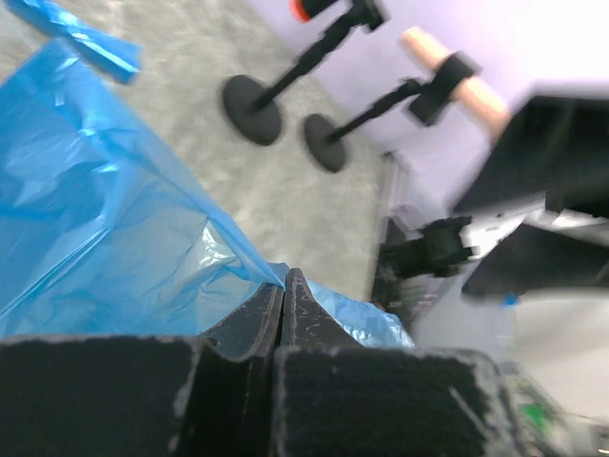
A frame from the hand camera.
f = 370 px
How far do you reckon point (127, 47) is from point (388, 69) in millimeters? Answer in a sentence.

In the real scene, point (127, 47) and point (388, 69) are separated by 480 mm, point to point.

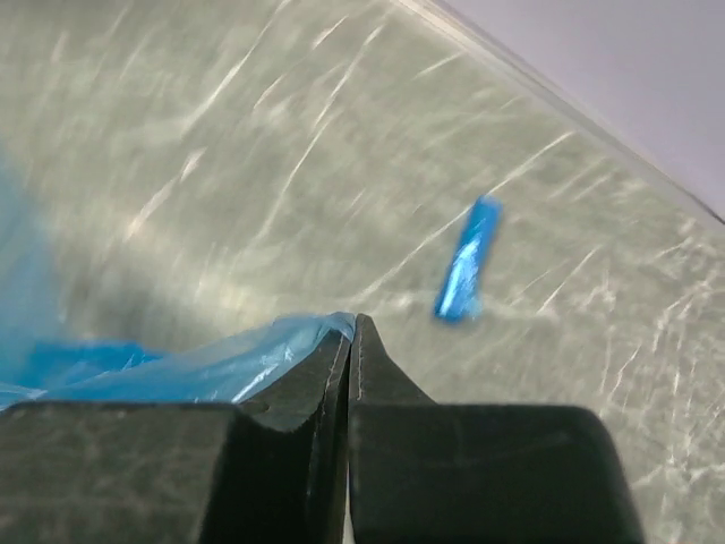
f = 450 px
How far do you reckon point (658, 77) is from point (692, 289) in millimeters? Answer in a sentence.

In the real scene, point (658, 77) and point (692, 289) are separated by 215 mm, point to point.

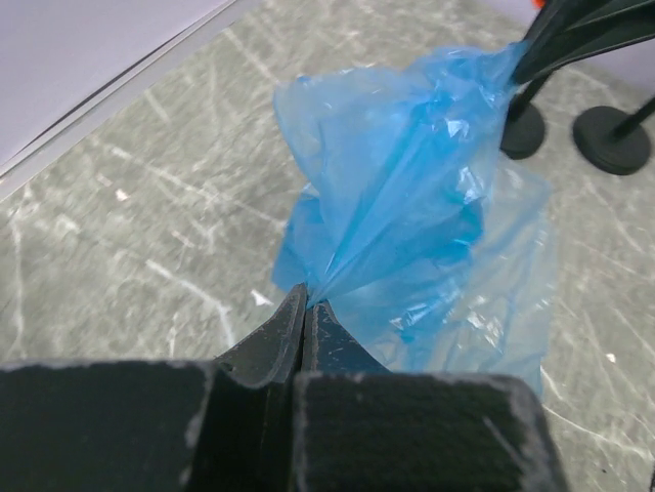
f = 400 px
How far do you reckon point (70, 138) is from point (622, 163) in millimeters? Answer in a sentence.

In the real scene, point (70, 138) and point (622, 163) are separated by 700 mm, point to point.

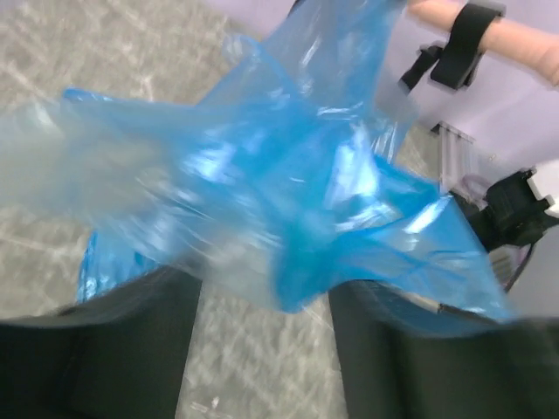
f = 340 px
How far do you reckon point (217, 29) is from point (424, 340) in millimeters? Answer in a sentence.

In the real scene, point (217, 29) and point (424, 340) are separated by 669 mm, point to point.

